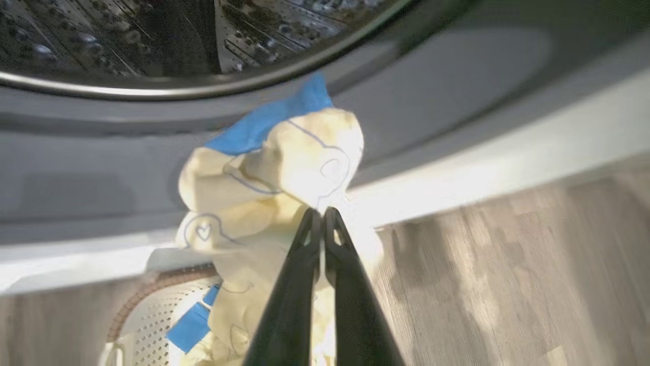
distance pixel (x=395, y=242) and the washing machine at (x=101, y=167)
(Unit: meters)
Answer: I'd say 0.529 meters.
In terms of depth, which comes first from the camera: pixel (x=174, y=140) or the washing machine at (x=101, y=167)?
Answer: It looks like the washing machine at (x=101, y=167) is nearer.
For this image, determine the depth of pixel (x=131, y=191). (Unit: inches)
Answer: That's 5.5 inches.
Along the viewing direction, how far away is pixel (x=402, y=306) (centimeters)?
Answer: Roughly 51.0 centimeters.
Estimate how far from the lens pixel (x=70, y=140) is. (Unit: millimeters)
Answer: Approximately 132 millimeters.
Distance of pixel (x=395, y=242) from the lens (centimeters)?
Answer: The depth is 55.5 centimeters.
